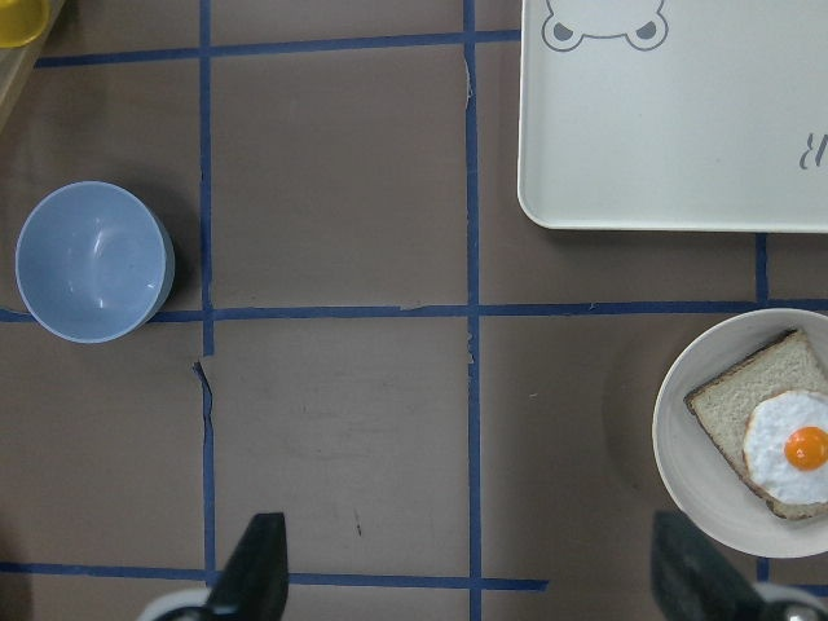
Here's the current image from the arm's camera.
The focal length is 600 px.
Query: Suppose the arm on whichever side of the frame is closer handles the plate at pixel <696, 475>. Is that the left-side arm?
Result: no
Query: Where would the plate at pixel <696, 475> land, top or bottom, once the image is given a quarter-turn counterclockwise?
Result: top
